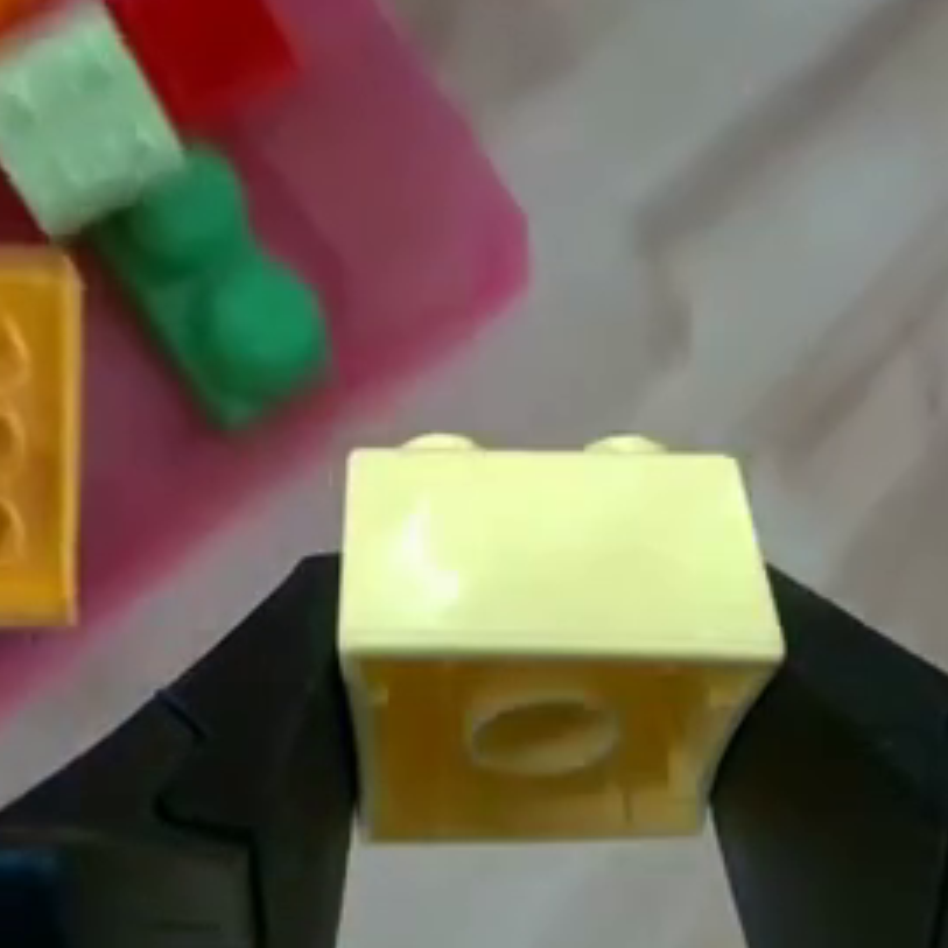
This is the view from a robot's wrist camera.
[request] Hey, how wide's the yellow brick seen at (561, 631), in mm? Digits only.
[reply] 32
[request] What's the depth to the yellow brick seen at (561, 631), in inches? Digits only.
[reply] 3.2
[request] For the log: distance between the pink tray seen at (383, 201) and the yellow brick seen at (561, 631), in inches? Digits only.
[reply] 7.9
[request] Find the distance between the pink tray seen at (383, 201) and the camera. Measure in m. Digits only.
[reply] 0.271
